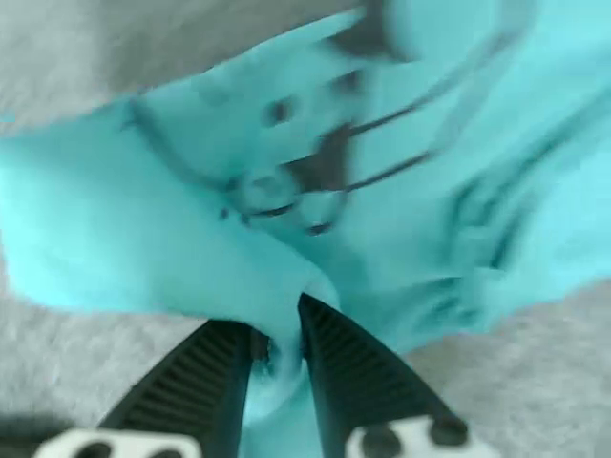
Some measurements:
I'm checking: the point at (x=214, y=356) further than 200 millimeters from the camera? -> no
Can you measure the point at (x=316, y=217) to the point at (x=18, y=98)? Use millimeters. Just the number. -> 121
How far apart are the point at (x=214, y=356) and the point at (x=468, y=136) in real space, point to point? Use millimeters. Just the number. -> 117
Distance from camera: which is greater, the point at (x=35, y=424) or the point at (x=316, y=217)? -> point at (x=35, y=424)
